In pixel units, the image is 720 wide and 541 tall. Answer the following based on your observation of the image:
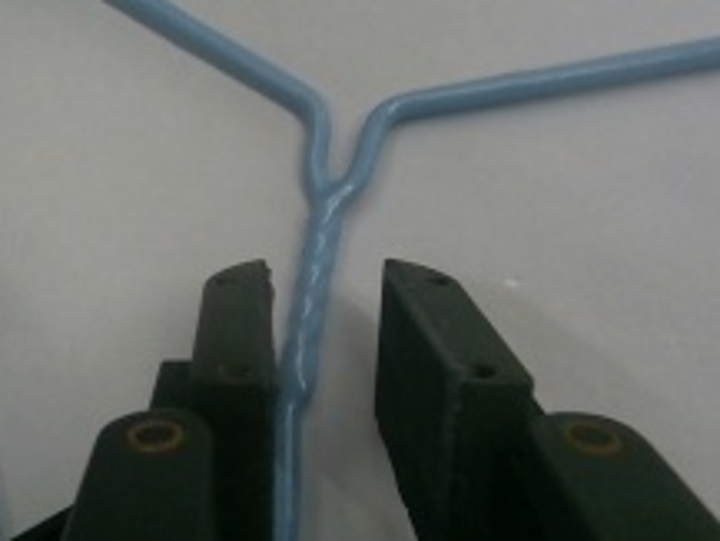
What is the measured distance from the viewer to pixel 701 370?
0.395ft

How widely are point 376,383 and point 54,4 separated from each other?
0.098 meters

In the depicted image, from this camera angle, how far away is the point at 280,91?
134 mm

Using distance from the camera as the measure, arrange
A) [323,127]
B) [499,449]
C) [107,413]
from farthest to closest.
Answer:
[323,127] → [107,413] → [499,449]

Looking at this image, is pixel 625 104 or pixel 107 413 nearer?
pixel 107 413

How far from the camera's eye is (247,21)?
5.49 inches

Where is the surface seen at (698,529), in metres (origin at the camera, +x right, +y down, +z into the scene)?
(0.027, 0.021, 0.061)

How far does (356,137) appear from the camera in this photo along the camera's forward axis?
132 millimetres

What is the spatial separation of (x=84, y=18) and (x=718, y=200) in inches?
4.75

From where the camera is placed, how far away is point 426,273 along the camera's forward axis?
9.5 cm

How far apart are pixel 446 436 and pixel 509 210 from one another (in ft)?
0.204

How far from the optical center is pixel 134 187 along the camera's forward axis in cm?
12.6

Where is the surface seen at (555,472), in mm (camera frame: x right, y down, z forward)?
(17, 18, 66)

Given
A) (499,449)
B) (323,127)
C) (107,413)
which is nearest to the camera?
(499,449)

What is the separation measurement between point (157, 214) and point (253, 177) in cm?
1.8

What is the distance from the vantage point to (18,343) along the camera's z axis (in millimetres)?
114

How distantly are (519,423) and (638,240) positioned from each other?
2.56 inches

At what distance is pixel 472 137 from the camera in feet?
0.436

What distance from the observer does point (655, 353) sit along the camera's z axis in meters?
0.121

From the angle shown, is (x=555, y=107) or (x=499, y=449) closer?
(x=499, y=449)

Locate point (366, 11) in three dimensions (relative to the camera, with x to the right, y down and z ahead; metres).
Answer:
(0.001, -0.050, 0.142)

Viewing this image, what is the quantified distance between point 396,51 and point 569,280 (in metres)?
0.053

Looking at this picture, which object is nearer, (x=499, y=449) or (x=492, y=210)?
(x=499, y=449)
